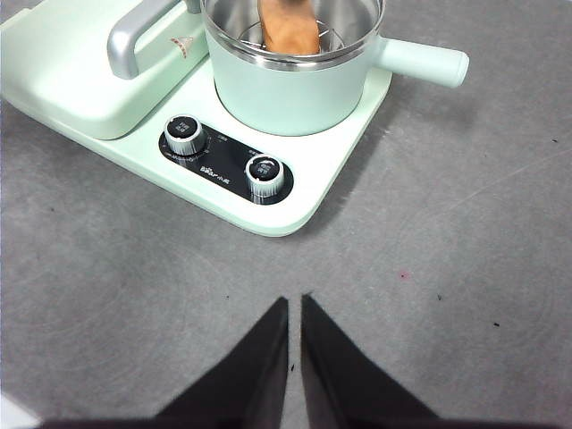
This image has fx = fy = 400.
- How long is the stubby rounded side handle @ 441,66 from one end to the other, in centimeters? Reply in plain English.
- At full length, the stubby rounded side handle @ 441,66 measures close to 7.8 centimeters.
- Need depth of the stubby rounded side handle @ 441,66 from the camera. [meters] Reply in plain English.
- The stubby rounded side handle @ 441,66 lies at roughly 0.352 meters from the camera.
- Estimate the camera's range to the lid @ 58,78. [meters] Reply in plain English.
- From the lens, the lid @ 58,78 is about 0.364 meters away.
